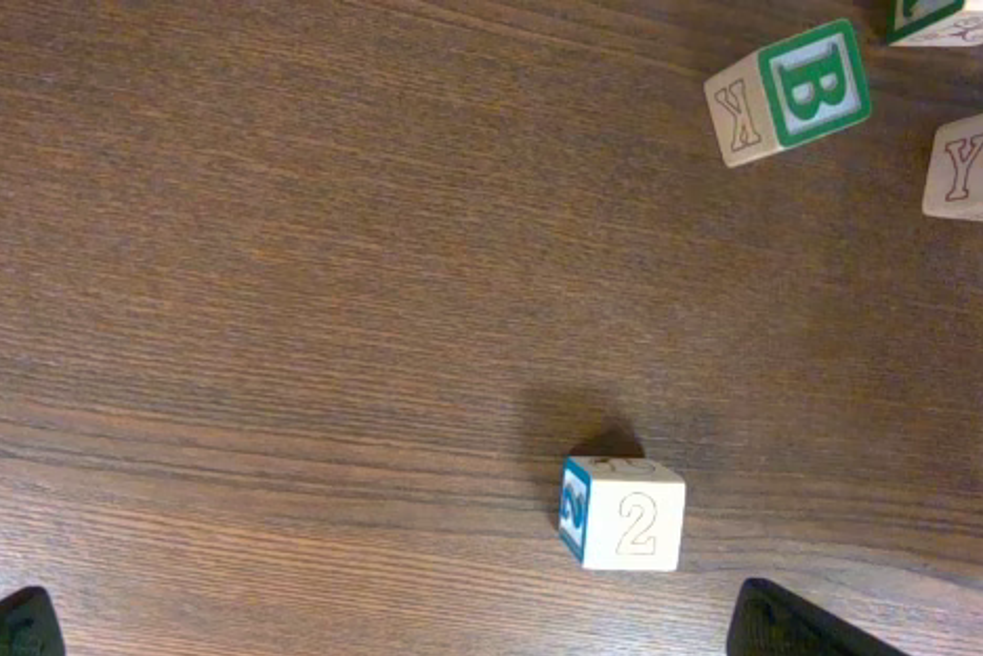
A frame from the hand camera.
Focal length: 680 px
- the green-faced cube at (788, 95) L/R of the jaws: Right.
- the green-faced cube at (788, 95) offset from the jaw tips along pointing direction: 144 mm.
- Vertical direction from the gripper's centerline to the green-faced cube at (788, 95) in wrist view: Up.
